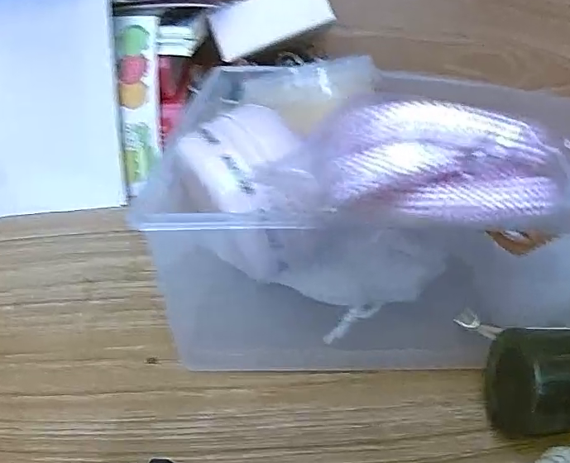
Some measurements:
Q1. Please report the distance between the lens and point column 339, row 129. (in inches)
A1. 5 in.

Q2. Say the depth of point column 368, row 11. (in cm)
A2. 37 cm.

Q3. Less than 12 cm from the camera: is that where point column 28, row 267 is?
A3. No.

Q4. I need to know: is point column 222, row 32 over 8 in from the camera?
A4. Yes.

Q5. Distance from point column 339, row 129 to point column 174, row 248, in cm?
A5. 7 cm.

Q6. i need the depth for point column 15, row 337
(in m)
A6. 0.21 m.

